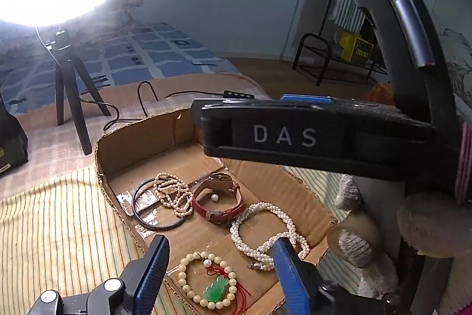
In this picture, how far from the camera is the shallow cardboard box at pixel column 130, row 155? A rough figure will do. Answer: 30 centimetres.
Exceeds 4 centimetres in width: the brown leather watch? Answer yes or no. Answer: Yes.
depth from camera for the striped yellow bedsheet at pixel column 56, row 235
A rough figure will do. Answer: 22 centimetres.
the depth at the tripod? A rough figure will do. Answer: 24 centimetres.
